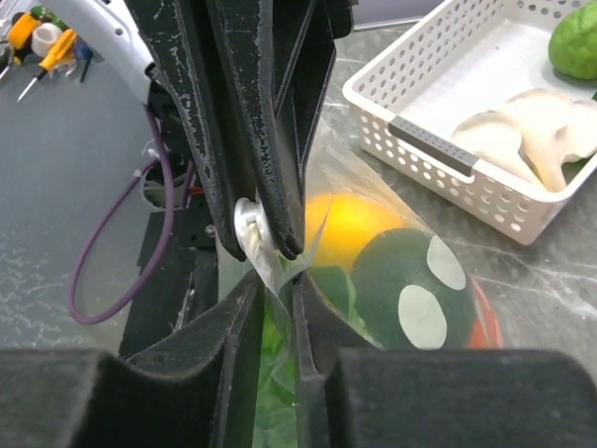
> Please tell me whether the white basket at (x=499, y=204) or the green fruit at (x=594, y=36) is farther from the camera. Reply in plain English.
Of the pair the white basket at (x=499, y=204) and the green fruit at (x=594, y=36), the one farther out is the green fruit.
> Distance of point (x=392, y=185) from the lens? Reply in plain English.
The distance between the camera and point (x=392, y=185) comes out to 42.4 centimeters.
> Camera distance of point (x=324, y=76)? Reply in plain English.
Point (x=324, y=76) sits 14.3 centimeters from the camera.
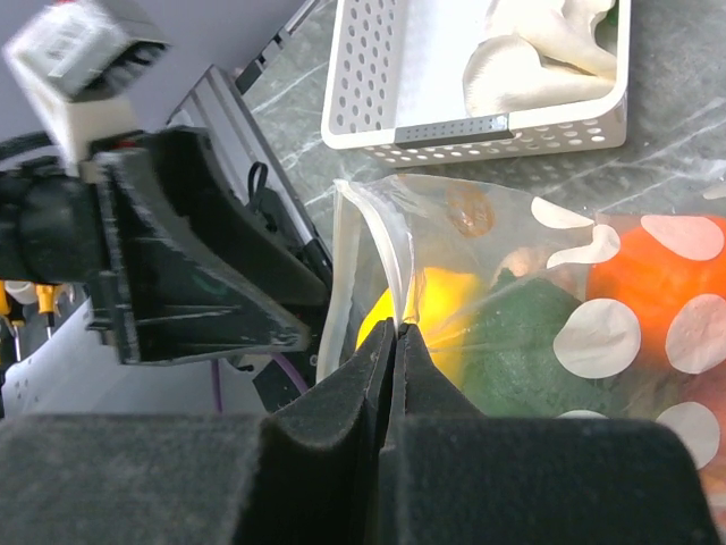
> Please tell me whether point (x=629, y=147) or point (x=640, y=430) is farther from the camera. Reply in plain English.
Of the pair point (x=629, y=147) and point (x=640, y=430), the one farther out is point (x=629, y=147).
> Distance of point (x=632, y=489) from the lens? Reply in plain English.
The distance between the camera and point (x=632, y=489) comes out to 2.8 centimeters.
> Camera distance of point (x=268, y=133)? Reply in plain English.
Point (x=268, y=133) sits 53.0 centimeters from the camera.
